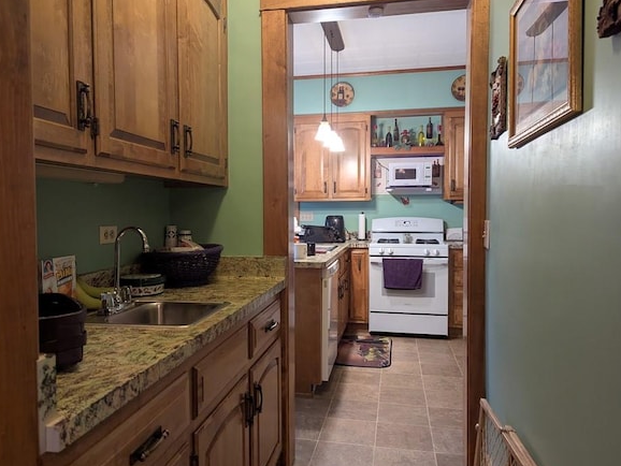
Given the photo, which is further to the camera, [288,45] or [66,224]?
[288,45]

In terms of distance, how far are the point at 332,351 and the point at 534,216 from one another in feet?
7.69

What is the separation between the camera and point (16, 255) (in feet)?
1.90

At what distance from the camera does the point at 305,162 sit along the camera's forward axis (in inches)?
191

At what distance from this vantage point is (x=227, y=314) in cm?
136

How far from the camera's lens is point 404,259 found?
424 centimetres

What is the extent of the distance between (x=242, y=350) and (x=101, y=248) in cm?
69

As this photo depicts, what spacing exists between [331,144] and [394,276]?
138cm

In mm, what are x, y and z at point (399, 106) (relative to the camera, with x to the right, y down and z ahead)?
(956, -1364, 4805)

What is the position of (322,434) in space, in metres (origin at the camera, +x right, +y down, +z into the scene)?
(0.07, 1.13, 2.47)

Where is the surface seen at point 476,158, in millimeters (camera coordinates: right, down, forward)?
(695, -313, 1869)

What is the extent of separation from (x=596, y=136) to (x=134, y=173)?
1241mm

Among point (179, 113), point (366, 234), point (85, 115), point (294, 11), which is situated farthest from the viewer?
point (366, 234)

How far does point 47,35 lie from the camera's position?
1.01m

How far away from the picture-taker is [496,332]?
5.49 feet

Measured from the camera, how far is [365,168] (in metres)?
4.75

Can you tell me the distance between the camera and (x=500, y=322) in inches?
63.8

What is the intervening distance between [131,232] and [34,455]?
1388 mm

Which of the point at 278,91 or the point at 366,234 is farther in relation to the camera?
the point at 366,234

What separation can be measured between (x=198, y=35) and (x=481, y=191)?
1333mm

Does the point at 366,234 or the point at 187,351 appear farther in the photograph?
the point at 366,234

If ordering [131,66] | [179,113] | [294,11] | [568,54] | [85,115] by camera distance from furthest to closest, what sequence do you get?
1. [294,11]
2. [179,113]
3. [131,66]
4. [85,115]
5. [568,54]

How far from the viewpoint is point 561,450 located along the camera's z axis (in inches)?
39.7
